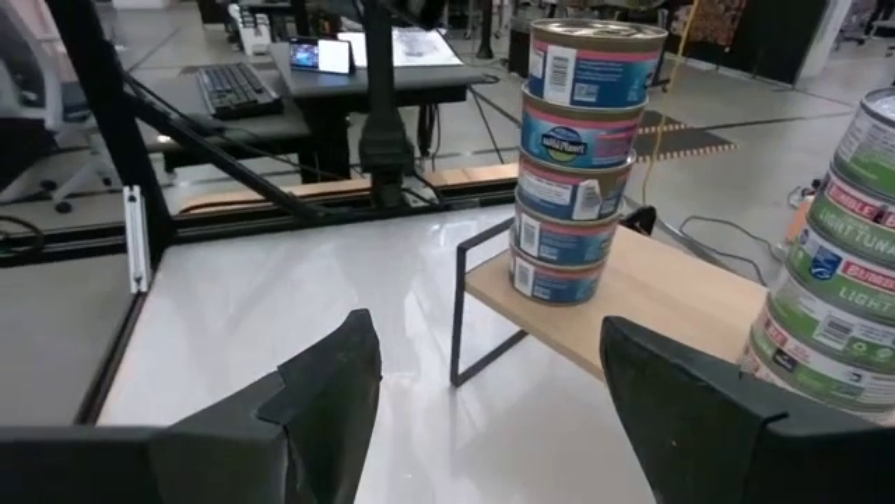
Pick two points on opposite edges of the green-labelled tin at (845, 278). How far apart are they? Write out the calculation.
True size ≈ 2.8 cm
Edges: (831, 303), (859, 257)
Size in pixels = √((859 − 831)² + (303 − 257)²) = 54 px
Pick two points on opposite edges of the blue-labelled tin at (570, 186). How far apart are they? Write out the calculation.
True size ≈ 7.8 cm
Edges: (518, 186), (624, 186)
Size in pixels = 624 − 518 = 106 px
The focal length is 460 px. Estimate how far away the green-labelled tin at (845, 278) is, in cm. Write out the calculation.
Depth = focal length × true size / size in pixels = 460 × 2.8 / 54 = 23.9 cm
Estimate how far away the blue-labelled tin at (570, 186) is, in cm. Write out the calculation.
Depth = focal length × true size / size in pixels = 460 × 7.8 / 106 = 33.8 cm
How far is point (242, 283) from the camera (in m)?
0.654
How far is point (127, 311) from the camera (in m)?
0.595
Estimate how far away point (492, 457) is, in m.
0.434
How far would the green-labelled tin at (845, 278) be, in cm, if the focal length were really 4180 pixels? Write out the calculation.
Depth = focal length × true size / size in pixels = 4180 × 2.8 / 54 = 216.7 cm
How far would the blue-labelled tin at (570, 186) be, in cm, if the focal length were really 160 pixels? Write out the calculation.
Depth = focal length × true size / size in pixels = 160 × 7.8 / 106 = 11.8 cm
